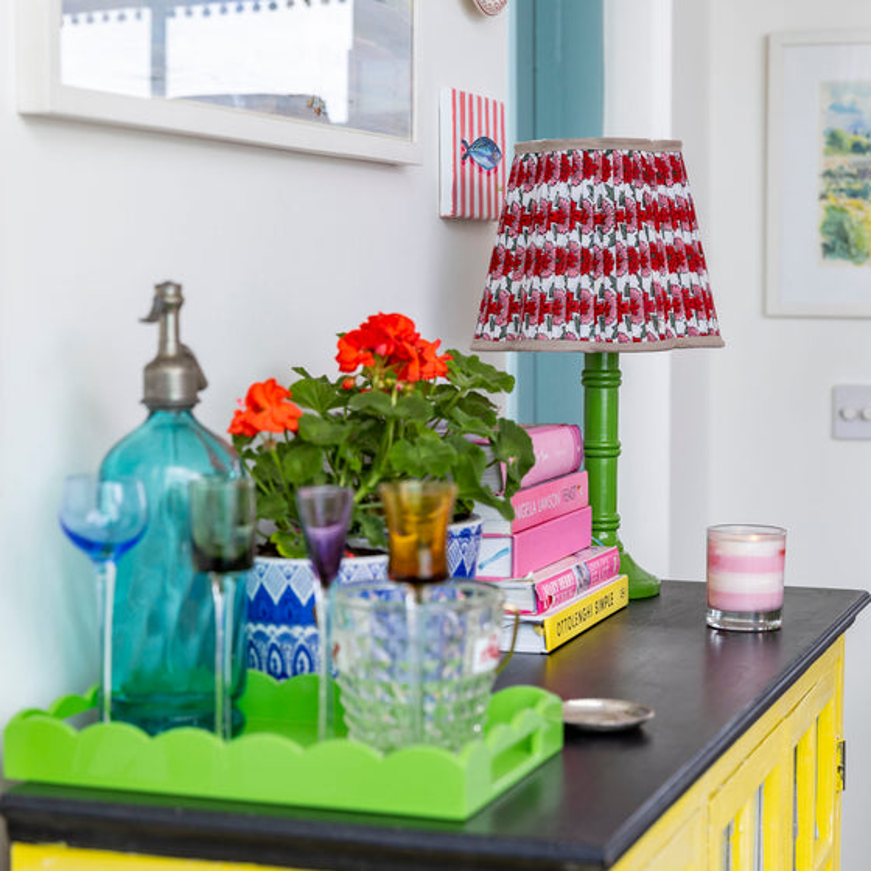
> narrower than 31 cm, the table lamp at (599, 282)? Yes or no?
Yes.
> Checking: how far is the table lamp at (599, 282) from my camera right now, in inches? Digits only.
99.0
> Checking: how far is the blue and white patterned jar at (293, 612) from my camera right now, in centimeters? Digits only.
204.2
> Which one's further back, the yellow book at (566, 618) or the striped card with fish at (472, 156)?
striped card with fish
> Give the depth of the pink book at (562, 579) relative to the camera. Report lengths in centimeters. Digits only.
241.9
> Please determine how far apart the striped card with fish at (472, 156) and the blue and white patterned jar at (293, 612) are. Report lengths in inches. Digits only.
36.2
